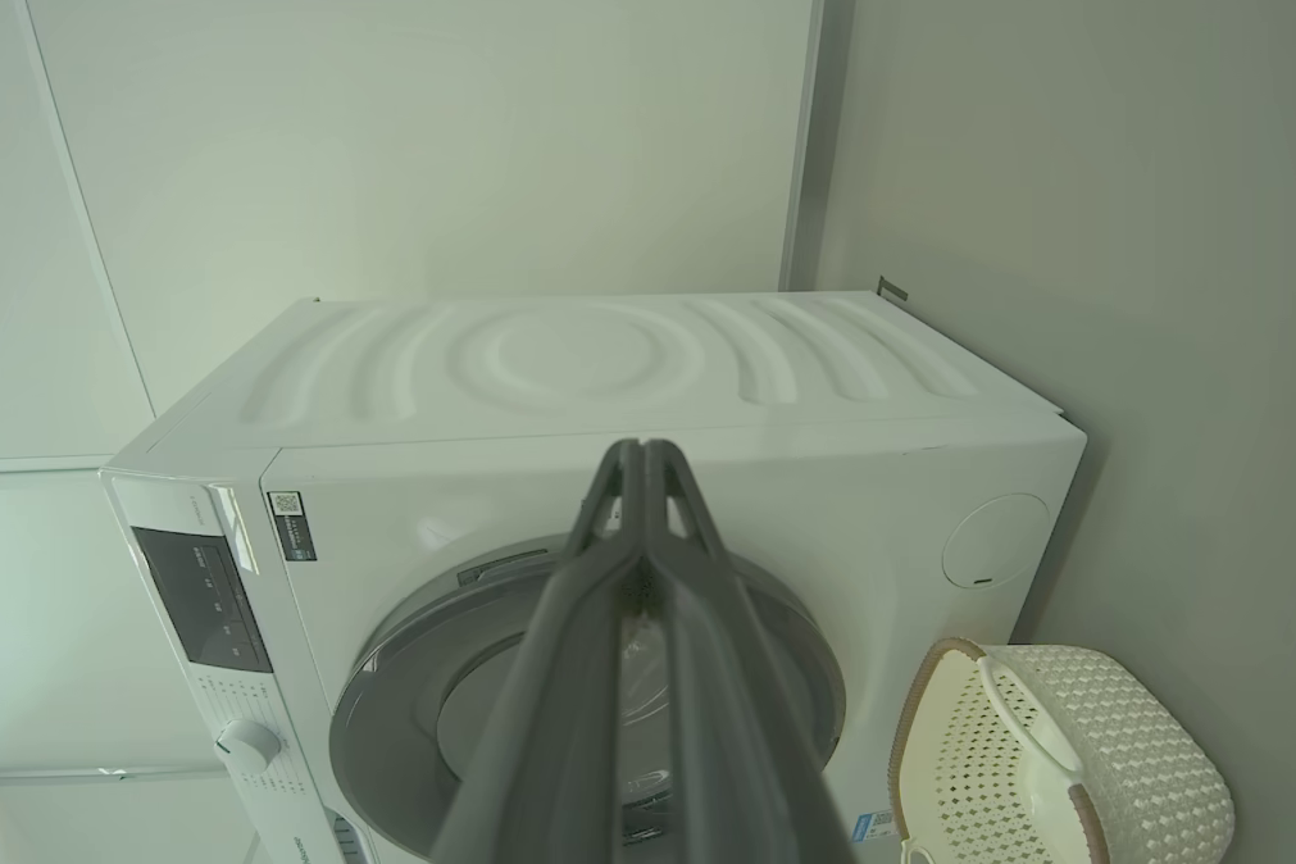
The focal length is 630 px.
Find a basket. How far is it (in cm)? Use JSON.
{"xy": [1121, 762], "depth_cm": 44.6}
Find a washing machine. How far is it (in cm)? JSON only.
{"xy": [596, 365], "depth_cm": 68.0}
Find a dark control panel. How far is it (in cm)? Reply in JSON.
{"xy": [198, 595], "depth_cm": 50.7}
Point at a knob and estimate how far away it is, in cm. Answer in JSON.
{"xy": [248, 747], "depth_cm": 57.6}
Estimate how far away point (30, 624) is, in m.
1.244
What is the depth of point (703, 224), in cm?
106.3
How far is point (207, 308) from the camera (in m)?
1.018
